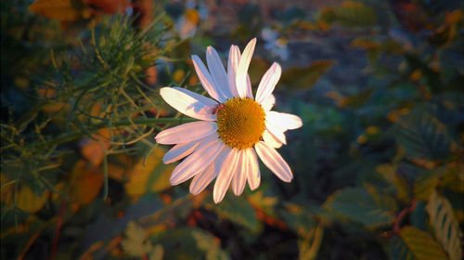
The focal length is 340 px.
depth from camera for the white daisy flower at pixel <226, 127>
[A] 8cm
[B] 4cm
A
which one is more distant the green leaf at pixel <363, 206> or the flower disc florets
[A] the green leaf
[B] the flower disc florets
A
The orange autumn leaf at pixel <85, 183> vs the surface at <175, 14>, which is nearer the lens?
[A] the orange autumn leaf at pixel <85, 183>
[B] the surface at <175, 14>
A
